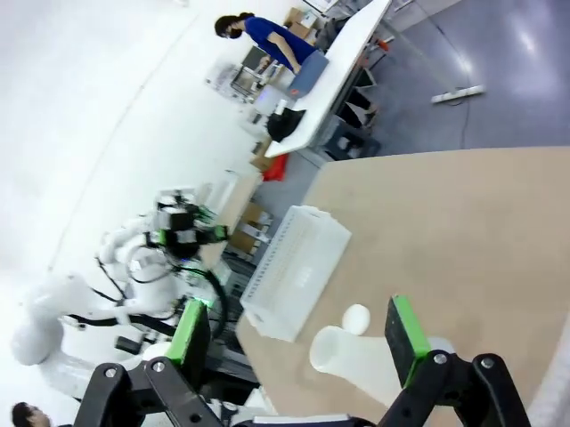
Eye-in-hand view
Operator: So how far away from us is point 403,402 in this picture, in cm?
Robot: Around 7.5 cm.
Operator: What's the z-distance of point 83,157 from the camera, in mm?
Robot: Around 3590 mm.
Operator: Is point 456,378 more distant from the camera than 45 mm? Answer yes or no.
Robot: Yes.
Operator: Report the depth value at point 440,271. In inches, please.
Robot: Around 16.8 in.
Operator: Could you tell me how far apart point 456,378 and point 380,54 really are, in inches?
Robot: Around 165.3 in.
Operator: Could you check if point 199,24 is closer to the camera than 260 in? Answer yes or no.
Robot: Yes.
